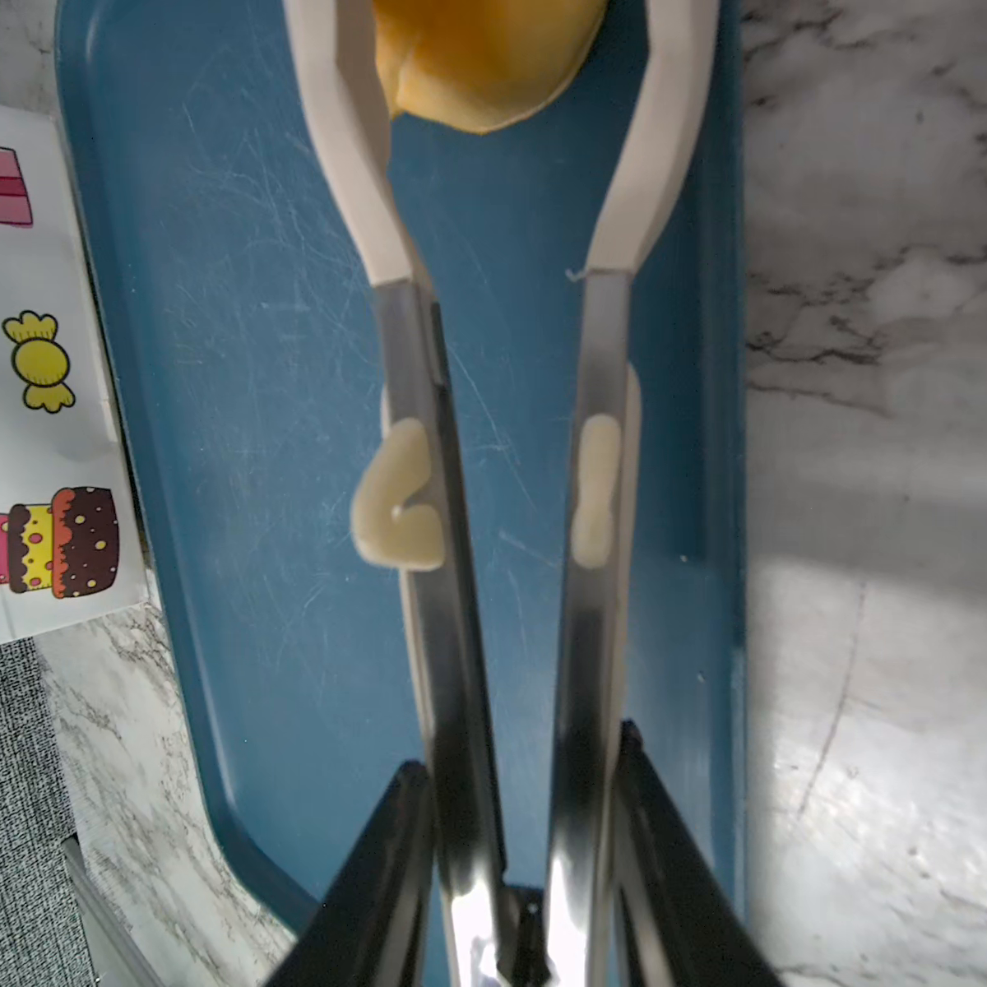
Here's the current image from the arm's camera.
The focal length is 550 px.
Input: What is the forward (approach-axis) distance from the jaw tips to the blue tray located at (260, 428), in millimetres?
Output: Approximately 127 millimetres
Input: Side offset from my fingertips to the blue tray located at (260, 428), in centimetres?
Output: 9.6 centimetres to the left
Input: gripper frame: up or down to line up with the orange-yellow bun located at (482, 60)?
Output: Up
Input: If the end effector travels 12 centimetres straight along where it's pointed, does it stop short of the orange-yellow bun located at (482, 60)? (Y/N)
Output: N
